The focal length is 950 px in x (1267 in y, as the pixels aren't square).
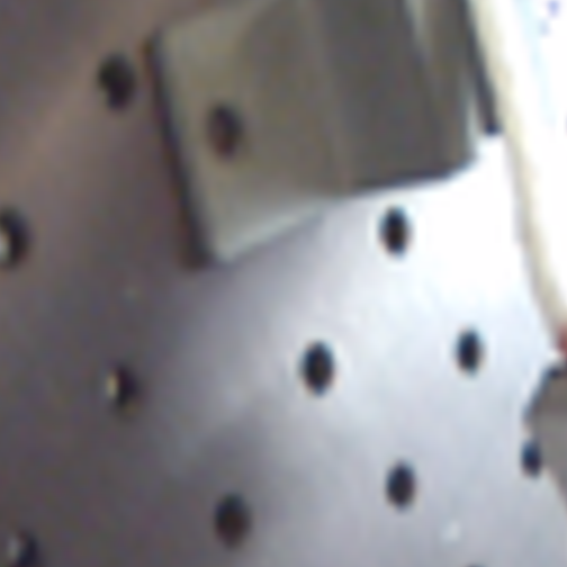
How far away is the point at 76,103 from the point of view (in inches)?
5.50

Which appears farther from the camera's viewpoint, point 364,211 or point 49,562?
point 364,211

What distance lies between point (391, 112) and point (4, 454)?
0.230 ft

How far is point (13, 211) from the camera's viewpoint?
5.32 inches

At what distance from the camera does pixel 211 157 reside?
0.15 metres

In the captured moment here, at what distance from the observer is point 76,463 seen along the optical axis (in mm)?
139

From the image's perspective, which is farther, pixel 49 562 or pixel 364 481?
pixel 364 481

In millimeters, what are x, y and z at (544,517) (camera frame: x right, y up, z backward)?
(55, -37, -191)

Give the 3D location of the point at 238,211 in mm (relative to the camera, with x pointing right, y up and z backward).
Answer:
(-7, 9, -149)

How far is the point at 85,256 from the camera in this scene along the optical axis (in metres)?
0.14

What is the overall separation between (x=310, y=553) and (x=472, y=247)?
0.06m

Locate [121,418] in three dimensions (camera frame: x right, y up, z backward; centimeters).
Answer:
(-2.5, -1.5, -14.4)

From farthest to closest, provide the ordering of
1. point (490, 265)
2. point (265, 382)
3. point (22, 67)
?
point (490, 265) → point (265, 382) → point (22, 67)

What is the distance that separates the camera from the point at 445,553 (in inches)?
6.94

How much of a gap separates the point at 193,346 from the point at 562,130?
0.301 feet

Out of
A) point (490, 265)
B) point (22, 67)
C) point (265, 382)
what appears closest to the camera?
point (22, 67)

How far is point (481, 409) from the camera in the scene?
0.596 ft

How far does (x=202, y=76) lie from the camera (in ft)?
0.48

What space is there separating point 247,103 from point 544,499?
0.09 meters

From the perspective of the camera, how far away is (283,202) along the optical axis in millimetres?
154

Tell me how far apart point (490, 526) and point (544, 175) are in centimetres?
6.8

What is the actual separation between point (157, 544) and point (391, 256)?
5.8cm
